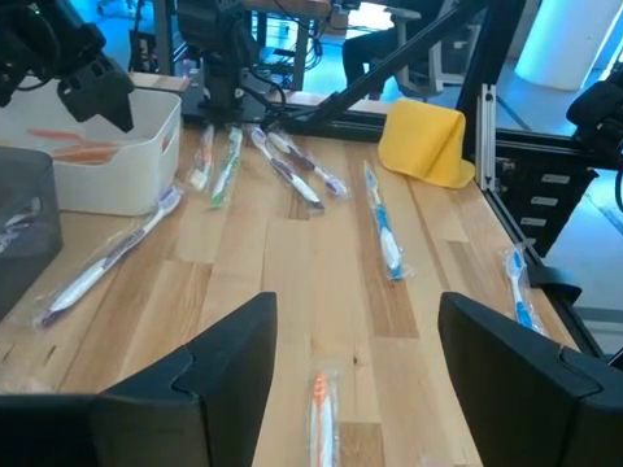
Operator: How far is pixel (569,74) from me, looking through this camera?
Robot: about 143 in
Operator: Pixel (613,29) — depth?
Robot: about 141 in
Operator: depth from camera for pixel (191,311)
Robot: about 13 in
Operator: Next: pixel (527,223) or pixel (613,23), which is closer to the camera?
Robot: pixel (527,223)
Operator: Of pixel (195,105) and pixel (352,226), which is a longer way from the camera?
Robot: pixel (195,105)
